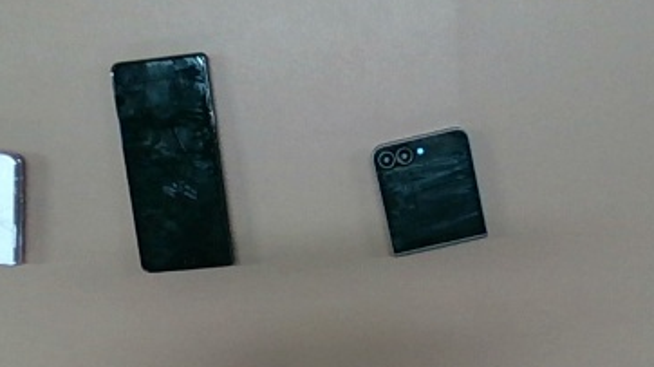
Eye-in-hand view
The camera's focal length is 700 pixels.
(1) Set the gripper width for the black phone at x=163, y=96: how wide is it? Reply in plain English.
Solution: 7.0cm or so.
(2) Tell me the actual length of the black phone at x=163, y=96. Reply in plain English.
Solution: Probably 15.5cm.
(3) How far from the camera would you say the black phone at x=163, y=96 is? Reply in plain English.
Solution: Around 50.6cm.
